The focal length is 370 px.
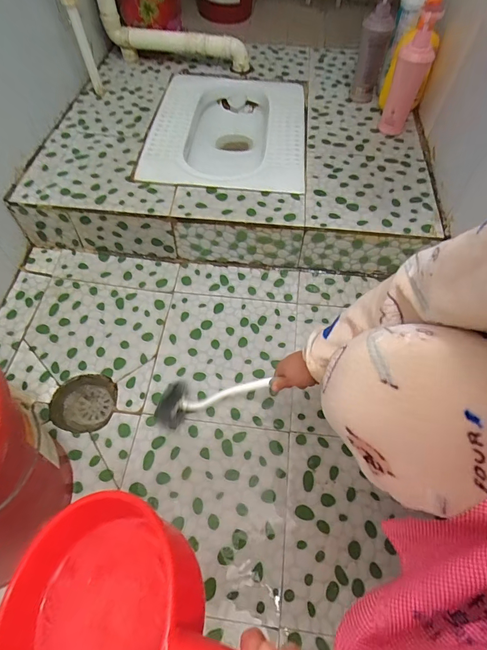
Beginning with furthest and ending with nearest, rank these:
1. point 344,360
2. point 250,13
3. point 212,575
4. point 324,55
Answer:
1. point 250,13
2. point 324,55
3. point 212,575
4. point 344,360

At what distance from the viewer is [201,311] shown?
865mm

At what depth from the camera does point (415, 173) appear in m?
0.922

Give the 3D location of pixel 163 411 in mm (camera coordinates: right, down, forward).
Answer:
(-156, 168, 710)

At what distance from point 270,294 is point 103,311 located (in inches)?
15.63

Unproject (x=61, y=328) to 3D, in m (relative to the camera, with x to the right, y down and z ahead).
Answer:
(-0.415, 0.007, 0.829)

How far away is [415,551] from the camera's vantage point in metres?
0.421

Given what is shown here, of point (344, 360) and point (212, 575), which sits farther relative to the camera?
point (212, 575)

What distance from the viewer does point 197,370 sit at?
795mm

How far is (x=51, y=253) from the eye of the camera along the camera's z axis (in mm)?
907

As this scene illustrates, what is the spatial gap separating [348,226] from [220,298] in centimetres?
33.5

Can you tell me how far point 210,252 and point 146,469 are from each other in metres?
0.505

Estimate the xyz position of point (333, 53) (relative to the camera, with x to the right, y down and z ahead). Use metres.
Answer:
(0.287, -0.869, 1.162)

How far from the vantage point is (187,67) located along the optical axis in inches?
43.21

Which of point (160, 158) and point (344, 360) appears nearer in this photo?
point (344, 360)

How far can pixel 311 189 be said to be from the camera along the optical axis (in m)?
0.870

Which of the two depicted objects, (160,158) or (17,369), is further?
(160,158)

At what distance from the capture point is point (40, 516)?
579 mm

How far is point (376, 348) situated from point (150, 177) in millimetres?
716

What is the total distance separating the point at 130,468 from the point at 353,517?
0.417 metres

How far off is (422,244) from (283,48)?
33.90 inches

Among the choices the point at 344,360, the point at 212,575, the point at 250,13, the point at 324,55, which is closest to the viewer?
the point at 344,360

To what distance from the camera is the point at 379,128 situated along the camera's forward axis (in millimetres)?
1017
